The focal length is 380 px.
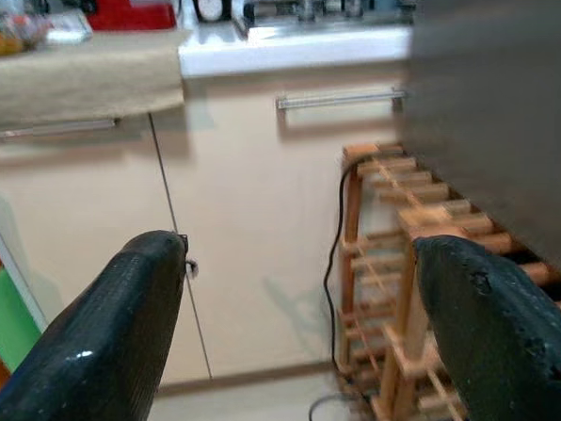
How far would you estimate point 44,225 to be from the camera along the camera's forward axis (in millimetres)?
611

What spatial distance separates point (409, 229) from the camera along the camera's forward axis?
40.0 cm

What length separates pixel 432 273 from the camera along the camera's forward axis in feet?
0.309

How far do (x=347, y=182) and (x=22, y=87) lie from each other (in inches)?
19.09

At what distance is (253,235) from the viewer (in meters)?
0.673

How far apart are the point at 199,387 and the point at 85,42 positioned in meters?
0.784

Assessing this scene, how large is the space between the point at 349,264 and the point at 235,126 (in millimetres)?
321

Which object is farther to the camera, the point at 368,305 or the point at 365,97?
the point at 368,305

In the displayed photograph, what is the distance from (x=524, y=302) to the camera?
6.6cm

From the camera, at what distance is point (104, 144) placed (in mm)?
559

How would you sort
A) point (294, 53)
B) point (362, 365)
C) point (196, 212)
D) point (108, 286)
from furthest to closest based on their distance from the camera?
point (362, 365), point (196, 212), point (294, 53), point (108, 286)

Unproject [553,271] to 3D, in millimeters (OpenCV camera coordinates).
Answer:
(240, 54, 338)

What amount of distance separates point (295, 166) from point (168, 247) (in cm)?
53.9

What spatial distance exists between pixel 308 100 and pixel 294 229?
228 mm

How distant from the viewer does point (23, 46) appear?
0.555 m

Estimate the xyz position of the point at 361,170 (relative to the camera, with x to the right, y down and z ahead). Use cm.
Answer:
(12.1, -6.0, 56.9)

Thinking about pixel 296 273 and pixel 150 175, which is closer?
pixel 150 175

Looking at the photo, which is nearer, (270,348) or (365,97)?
(365,97)

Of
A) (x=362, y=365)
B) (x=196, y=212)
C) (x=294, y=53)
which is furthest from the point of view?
(x=362, y=365)

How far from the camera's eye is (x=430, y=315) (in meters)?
0.097

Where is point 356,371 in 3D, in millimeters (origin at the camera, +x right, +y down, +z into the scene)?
(163, 347, 823)

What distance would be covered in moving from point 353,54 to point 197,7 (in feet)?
1.736

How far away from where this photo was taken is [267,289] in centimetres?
74.5
